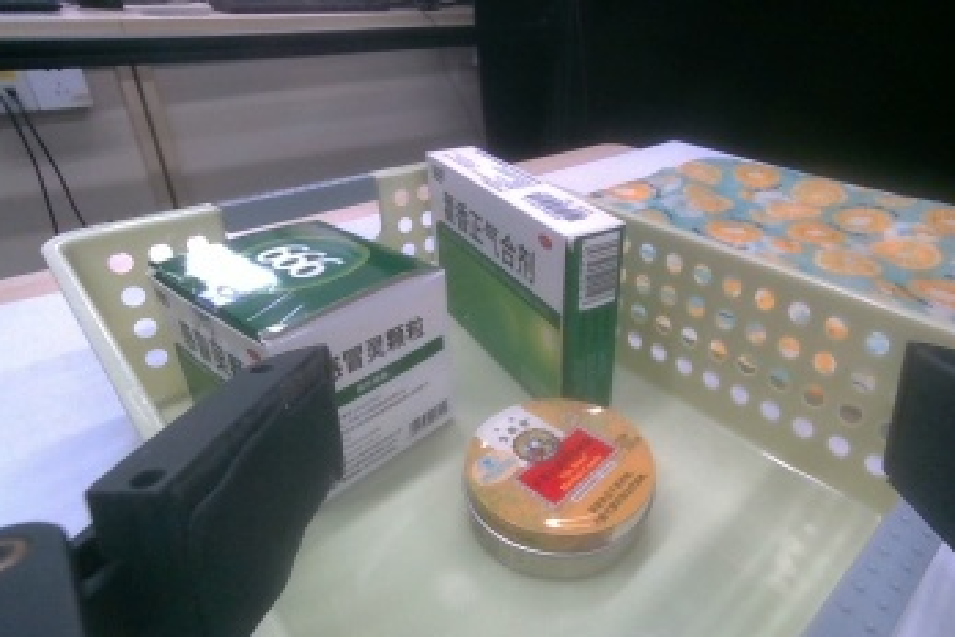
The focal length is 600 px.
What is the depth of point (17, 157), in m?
1.154
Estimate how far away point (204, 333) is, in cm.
21.6
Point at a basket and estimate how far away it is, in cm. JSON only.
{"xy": [739, 372], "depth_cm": 26.0}
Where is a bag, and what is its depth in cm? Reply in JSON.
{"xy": [852, 234], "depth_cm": 47.6}
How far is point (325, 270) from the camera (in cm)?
22.5
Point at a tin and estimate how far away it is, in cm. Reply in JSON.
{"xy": [561, 484], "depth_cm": 21.0}
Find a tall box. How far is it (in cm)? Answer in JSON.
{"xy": [528, 270], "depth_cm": 25.7}
